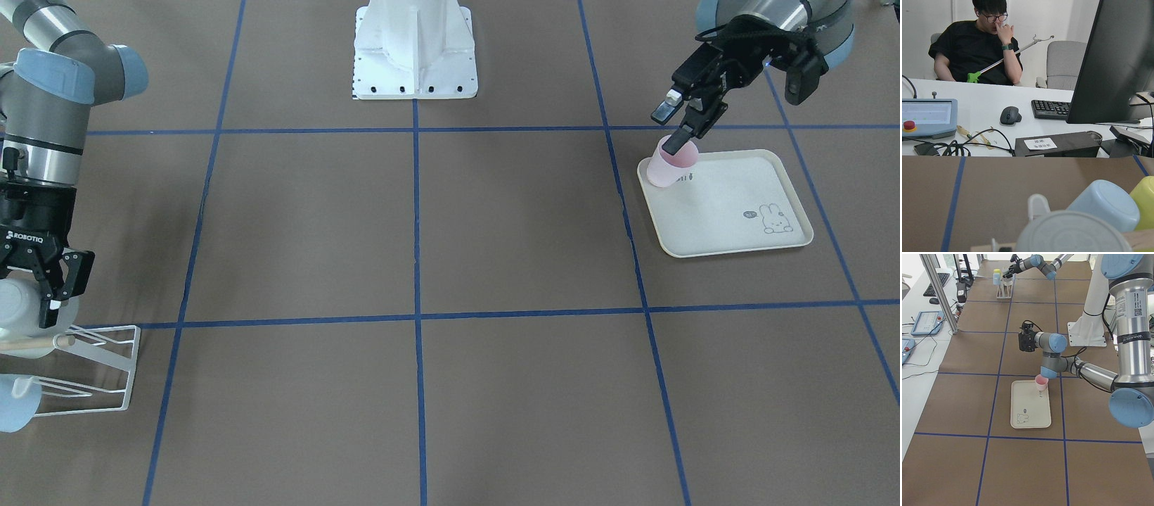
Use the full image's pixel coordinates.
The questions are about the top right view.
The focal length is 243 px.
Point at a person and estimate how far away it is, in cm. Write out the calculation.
Pixel: (975, 52)
Endpoints: (935, 42), (1017, 42)
Span in pixels = 1017 - 935 = 82 px
Real span ≈ 51.4 cm
Depth = focal length · real span / span in pixels = 243 · 51.4 / 82 = 152.3 cm
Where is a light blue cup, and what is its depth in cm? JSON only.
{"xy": [1106, 202], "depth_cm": 22.1}
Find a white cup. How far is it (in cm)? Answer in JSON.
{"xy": [1069, 231], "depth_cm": 16.9}
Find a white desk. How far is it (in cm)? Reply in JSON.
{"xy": [980, 113], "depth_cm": 89.2}
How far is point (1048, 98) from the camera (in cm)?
110.1
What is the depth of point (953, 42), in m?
1.476
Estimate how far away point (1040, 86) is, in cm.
158.5
